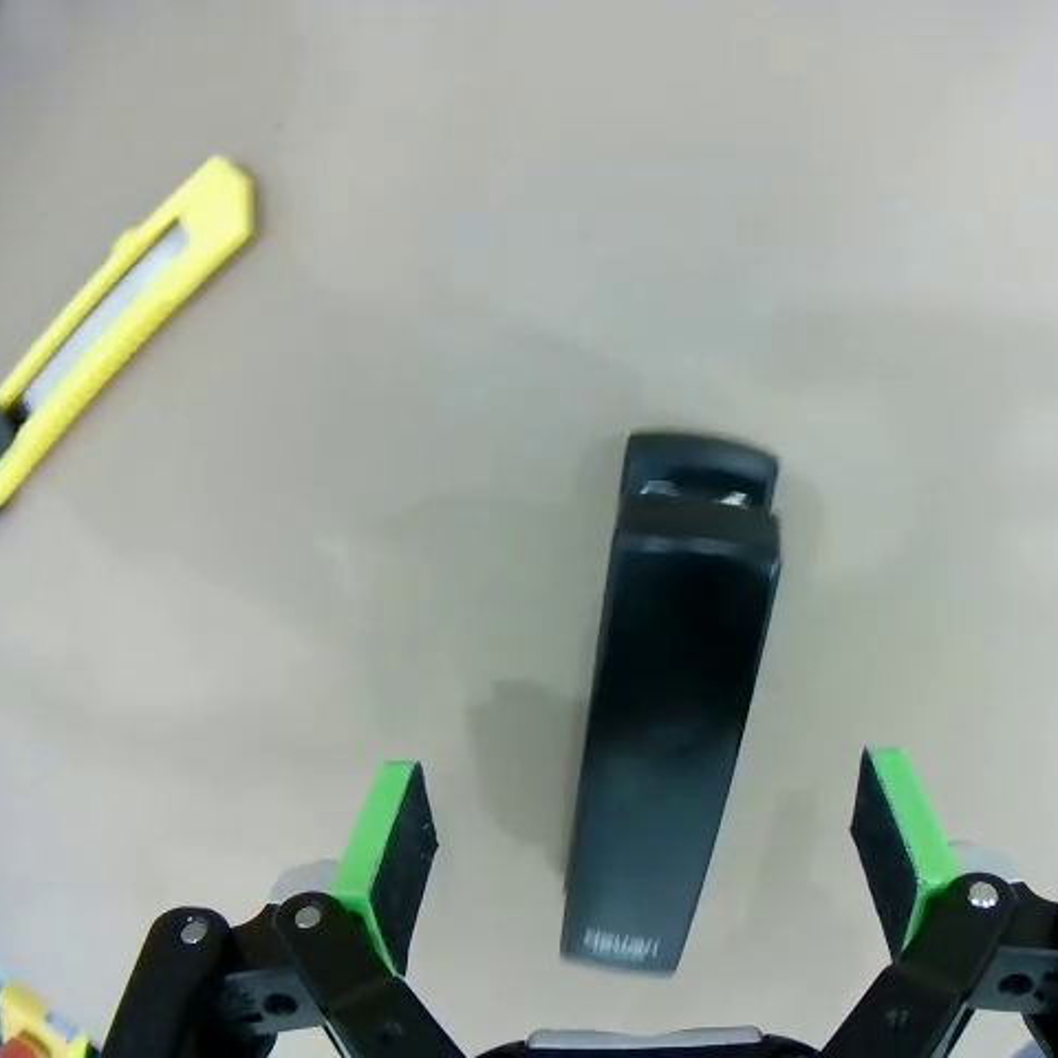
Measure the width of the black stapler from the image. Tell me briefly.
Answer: It measures about 2.7cm.
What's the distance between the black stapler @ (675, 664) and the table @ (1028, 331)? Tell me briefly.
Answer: Straight line: 11.0cm.
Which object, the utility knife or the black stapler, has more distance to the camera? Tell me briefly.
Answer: My answer is the utility knife.
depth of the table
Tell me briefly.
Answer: Looks like 15.9cm.
